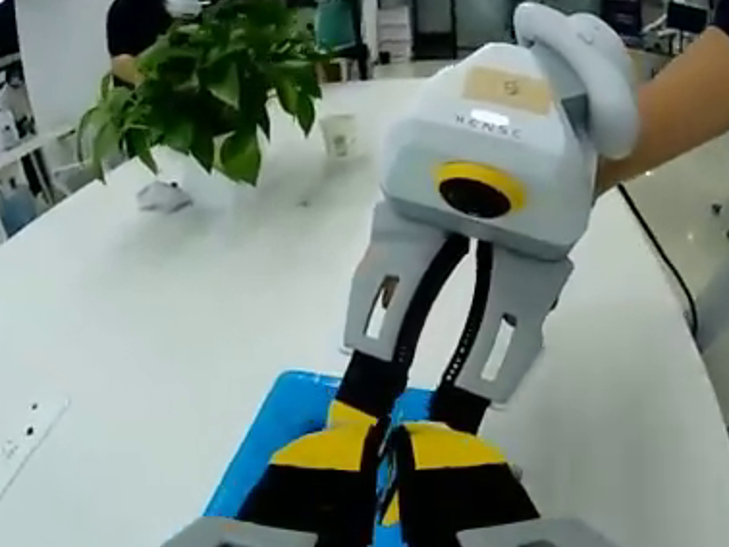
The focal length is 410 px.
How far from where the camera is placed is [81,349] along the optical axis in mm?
369

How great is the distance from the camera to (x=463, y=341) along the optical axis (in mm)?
158

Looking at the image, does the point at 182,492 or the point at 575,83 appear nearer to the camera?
the point at 575,83

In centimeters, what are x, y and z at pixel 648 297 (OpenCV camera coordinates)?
(29.4, 3.1, 34.7)

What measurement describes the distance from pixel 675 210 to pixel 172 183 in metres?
2.620

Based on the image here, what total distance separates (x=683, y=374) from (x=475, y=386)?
261 mm

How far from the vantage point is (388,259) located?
16.8cm

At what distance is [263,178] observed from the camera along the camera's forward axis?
0.725 m

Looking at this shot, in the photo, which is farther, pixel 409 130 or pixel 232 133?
pixel 232 133

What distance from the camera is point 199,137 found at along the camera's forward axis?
1.544 feet

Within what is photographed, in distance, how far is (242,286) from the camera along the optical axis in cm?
44.8

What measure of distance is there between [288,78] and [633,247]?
49.4cm

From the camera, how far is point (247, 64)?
449mm

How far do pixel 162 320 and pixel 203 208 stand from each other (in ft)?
0.950

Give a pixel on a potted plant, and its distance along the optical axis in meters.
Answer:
(215, 83), 0.423 meters

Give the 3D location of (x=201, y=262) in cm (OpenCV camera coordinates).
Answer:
(-21.1, -1.1, 49.7)

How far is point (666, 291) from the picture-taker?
1.141 feet

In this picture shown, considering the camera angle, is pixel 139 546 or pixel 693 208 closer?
pixel 139 546

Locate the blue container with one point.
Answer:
(265,449)
